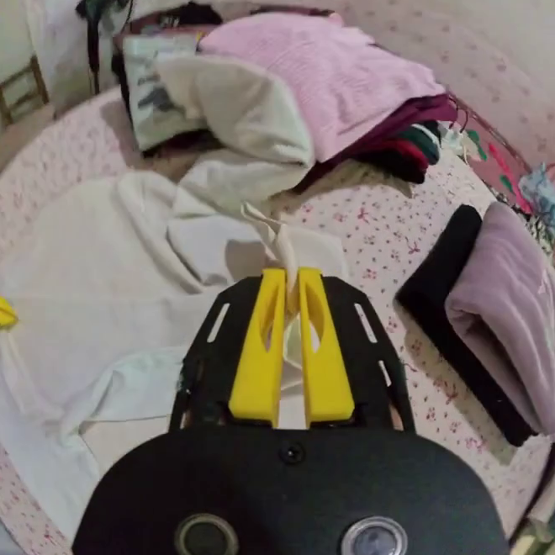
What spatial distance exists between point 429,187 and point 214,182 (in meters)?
0.382

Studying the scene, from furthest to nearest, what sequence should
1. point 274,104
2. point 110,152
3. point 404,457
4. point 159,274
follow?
point 110,152 → point 159,274 → point 274,104 → point 404,457

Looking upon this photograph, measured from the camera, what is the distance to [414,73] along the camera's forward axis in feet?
0.708

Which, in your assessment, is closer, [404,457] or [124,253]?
[404,457]

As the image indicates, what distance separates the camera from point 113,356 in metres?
0.189

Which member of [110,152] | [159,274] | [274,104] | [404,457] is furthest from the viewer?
[110,152]

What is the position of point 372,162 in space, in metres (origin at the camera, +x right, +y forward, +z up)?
(0.161, 0.356, 0.197)

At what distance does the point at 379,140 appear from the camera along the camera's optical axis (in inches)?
10.62

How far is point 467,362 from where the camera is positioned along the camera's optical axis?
8.45 inches

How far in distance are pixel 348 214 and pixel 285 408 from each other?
24.5 cm

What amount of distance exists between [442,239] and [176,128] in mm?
383

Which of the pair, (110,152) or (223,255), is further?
(110,152)

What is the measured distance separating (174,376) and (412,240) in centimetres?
34.1

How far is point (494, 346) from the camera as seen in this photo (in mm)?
185

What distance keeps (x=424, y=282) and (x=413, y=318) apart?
0.050 meters

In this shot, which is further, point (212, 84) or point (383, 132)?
point (383, 132)

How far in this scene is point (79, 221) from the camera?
8.81 inches

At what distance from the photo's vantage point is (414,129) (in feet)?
0.915

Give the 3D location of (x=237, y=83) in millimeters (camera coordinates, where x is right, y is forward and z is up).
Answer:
(-41, 180, 185)

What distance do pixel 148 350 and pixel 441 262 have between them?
33.6cm

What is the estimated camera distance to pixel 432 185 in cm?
37.1

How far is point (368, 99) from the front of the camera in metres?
0.220

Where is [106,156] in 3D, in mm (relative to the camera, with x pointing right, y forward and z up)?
(-261, 275, 179)
